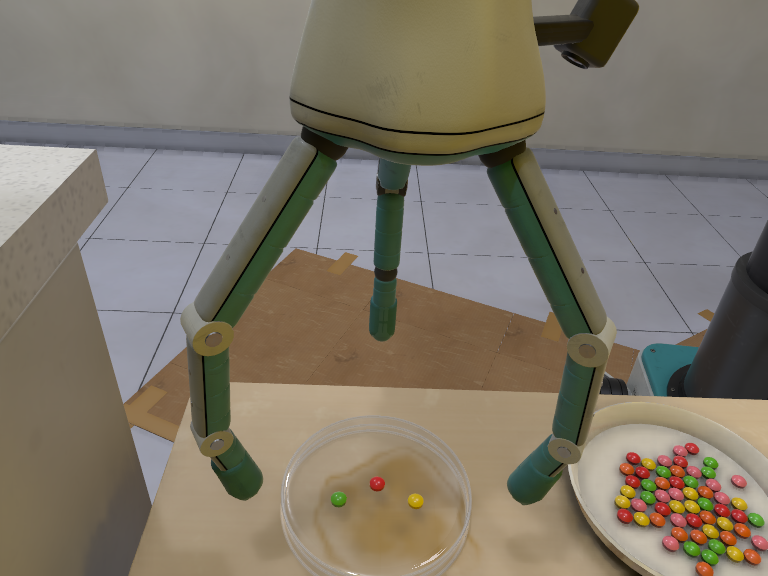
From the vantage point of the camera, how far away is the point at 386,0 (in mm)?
151

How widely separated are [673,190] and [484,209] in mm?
868

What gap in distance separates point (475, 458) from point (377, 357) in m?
1.17

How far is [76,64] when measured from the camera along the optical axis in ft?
7.54

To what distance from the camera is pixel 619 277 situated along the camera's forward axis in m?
1.90

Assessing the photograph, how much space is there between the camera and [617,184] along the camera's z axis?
248.3 centimetres

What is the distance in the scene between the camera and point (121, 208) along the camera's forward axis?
207.3cm

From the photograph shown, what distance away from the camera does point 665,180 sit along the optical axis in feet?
8.35

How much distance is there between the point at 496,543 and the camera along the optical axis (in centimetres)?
31.1

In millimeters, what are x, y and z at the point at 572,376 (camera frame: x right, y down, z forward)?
(67, 32, 212)

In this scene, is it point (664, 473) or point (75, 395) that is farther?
point (664, 473)

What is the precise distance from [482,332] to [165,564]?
139.3cm

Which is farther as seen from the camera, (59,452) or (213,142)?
(213,142)

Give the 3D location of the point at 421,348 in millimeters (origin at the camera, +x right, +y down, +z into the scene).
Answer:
(99, 159, 1563)

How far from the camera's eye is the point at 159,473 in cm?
120.7

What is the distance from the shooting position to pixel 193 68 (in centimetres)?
231.2

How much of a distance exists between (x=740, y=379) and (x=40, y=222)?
32.48 inches

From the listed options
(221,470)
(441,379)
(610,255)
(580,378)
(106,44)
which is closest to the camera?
(580,378)

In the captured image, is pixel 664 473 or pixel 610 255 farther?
pixel 610 255

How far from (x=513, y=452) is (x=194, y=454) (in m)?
0.19

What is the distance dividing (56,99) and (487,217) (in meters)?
1.77

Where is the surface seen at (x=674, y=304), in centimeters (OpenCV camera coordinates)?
(88.2, 5.0, 180.0)

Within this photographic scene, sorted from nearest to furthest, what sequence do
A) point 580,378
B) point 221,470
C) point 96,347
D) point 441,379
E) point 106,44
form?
1. point 580,378
2. point 221,470
3. point 96,347
4. point 441,379
5. point 106,44
